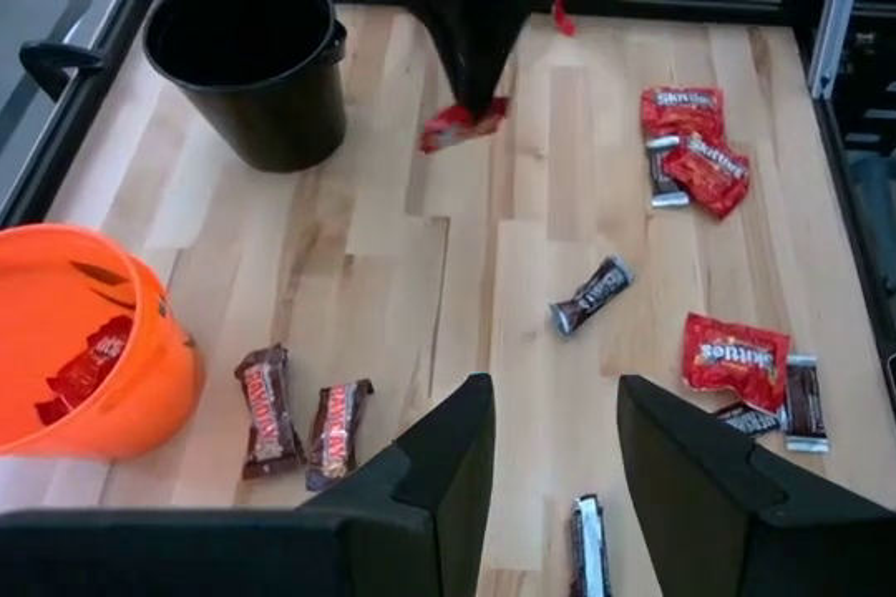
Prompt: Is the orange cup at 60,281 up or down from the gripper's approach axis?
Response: You'd move down.

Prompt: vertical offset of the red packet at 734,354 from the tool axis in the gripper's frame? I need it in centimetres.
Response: Move the gripper 12.5 cm down.

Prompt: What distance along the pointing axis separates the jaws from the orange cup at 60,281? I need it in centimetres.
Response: Approx. 25.9 cm.

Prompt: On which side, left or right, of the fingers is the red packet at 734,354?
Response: Easy: right.

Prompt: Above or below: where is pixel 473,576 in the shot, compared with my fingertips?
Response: In the shot, pixel 473,576 is below the fingertips.

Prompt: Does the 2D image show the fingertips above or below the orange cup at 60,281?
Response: The fingertips appear below the orange cup at 60,281 in the 2D image.

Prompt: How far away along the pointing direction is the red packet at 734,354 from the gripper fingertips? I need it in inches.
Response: About 11.2 in.

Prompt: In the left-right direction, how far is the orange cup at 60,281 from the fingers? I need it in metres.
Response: Looks like 0.327 m left.

